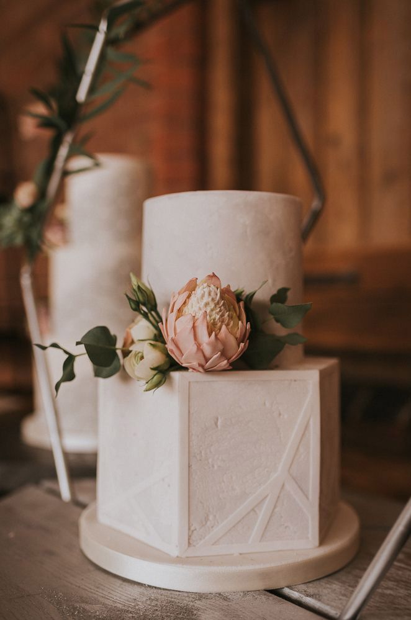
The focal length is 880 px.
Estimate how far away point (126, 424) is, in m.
0.866
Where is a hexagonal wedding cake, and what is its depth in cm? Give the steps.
Pixel: (220, 427)
Edge pixels: (216, 588), (226, 191)
Span in pixels = √((226 − 216)² + (588 − 191)²) = 397 px
Physical span ≈ 37.6 cm
Depth = focal length × physical span ÷ span in pixels = 880 × 37.6 ÷ 397 = 83.3 cm
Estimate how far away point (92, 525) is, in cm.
89.2
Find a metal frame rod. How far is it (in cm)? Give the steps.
Pixel: (46, 385)
Edge pixels: (23, 266), (66, 501)
Span in pixels = √((66 − 23)² + (501 − 266)²) = 239 px
Physical span ≈ 28.9 cm
Depth = focal length × physical span ÷ span in pixels = 880 × 28.9 ÷ 239 = 106.4 cm
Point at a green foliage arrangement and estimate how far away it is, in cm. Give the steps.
Pixel: (160, 348)
Edge pixels: (41, 348), (309, 309)
Span in pixels = √((309 − 41)² + (348 − 309)²) = 271 px
Physical span ≈ 25.7 cm
Depth = focal length × physical span ÷ span in pixels = 880 × 25.7 ÷ 271 = 83.5 cm
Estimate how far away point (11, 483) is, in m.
1.200
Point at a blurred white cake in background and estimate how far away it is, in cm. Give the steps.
Pixel: (91, 285)
Edge pixels: (64, 447), (116, 156)
Span in pixels = √((116 − 64)² + (447 − 156)²) = 296 px
Physical span ≈ 47.5 cm
Depth = focal length × physical span ÷ span in pixels = 880 × 47.5 ÷ 296 = 141.2 cm
